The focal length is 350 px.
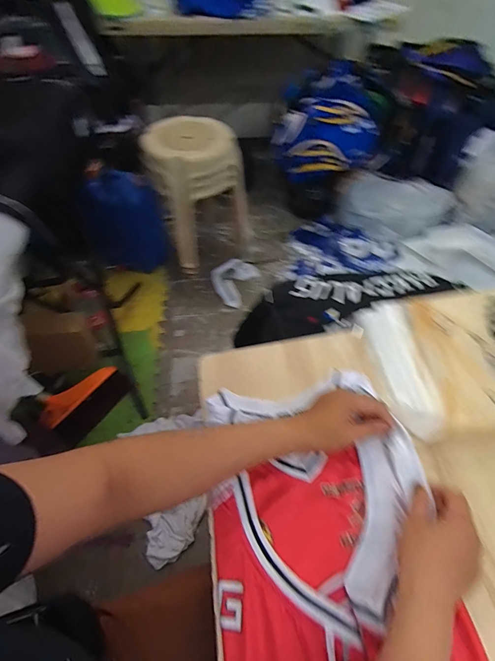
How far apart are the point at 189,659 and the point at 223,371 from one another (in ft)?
1.114

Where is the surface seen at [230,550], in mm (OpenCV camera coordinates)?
(-19, 243, 382)

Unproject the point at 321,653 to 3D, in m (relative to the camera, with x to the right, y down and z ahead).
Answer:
(0.070, 0.307, 0.329)

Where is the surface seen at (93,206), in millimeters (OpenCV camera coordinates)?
(-544, -438, 1224)

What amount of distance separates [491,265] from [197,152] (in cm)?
117.7

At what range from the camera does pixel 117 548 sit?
3.058 feet

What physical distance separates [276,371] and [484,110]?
1665mm

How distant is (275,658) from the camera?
33.1cm

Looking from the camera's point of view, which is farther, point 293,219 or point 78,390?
point 293,219

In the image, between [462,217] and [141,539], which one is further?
[462,217]

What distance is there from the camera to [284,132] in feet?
4.537

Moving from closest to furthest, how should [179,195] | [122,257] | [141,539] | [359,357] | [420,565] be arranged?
[420,565]
[359,357]
[141,539]
[179,195]
[122,257]

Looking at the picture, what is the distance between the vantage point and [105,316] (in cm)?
118.4

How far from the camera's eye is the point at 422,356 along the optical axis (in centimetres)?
49.4

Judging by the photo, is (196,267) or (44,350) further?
(196,267)

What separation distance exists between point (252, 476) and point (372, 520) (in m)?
0.145

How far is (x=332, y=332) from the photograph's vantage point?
55.0 cm

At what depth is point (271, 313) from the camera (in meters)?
0.721

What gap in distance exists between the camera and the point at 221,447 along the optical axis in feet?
1.260

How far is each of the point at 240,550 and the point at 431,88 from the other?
5.480 ft

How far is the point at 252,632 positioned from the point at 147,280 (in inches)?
53.26

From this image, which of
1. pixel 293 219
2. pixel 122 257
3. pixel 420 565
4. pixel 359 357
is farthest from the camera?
pixel 293 219

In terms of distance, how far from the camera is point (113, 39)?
4.338ft
